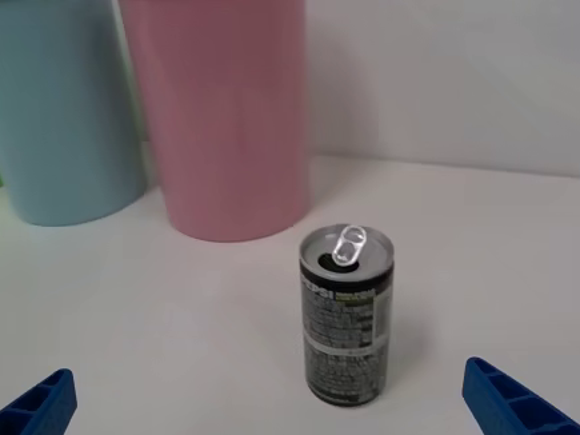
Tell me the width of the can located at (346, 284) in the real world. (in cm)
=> 4.8 centimeters
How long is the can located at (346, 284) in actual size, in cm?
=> 11.0 centimeters
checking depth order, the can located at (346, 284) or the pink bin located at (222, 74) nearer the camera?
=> The can
